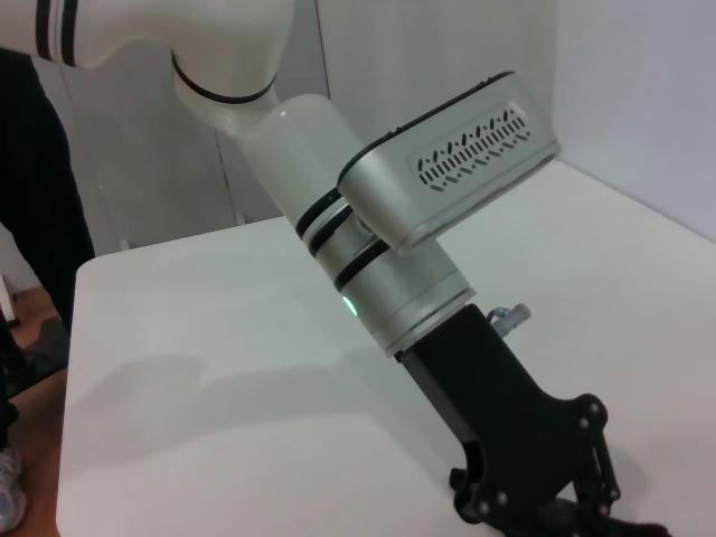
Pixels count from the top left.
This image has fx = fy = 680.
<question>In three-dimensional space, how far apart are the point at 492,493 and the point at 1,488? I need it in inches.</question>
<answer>54.0</answer>
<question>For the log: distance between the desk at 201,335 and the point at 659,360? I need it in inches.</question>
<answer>14.7</answer>
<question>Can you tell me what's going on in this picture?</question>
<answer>A white and silver robot arm with a black gripper and a silver camera-like module reaches over a white table, with part of a person in dark trousers visible at the left edge.</answer>
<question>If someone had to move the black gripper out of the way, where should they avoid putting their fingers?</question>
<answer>Between its hinged, moving links.</answer>
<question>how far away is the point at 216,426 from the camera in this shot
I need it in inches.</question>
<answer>19.3</answer>
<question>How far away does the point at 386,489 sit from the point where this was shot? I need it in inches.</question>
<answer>16.9</answer>
